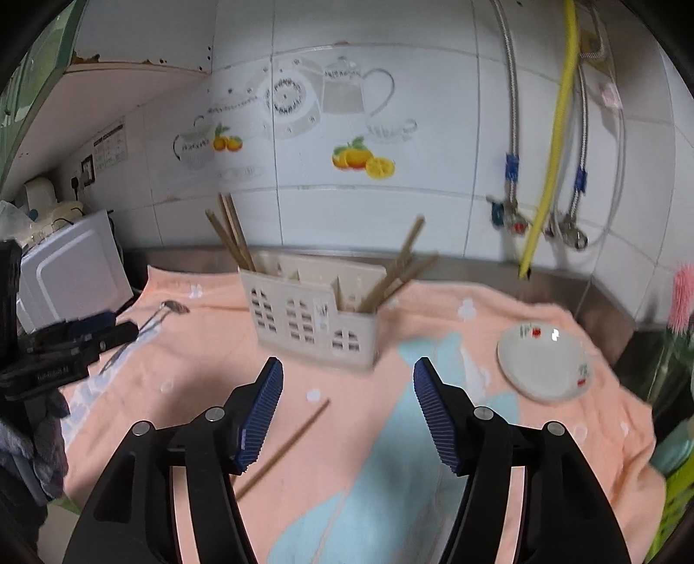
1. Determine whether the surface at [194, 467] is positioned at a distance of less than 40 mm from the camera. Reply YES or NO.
NO
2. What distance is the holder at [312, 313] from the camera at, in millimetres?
I'd estimate 328 mm.
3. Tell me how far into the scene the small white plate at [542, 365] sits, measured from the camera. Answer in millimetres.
Somewhere near 345 mm.
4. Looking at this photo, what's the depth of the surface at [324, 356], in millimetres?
Its depth is about 367 mm.
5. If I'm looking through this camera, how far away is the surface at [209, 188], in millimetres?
439 mm, roughly.
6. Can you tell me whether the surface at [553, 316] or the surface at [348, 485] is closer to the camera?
The closer one is the surface at [348, 485].
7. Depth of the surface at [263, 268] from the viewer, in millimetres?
The camera is 390 mm from the surface at [263, 268].
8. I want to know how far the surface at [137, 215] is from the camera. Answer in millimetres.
That's 492 mm.
